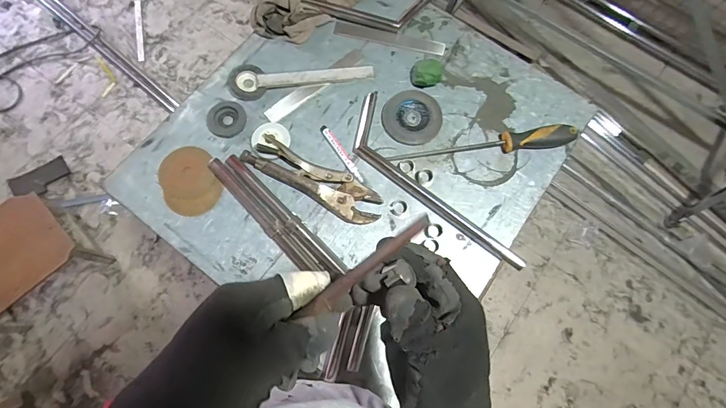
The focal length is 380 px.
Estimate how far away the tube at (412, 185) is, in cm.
58.1
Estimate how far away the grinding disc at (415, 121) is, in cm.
62.3
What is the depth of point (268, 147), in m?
0.592
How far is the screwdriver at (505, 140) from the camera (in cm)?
60.2
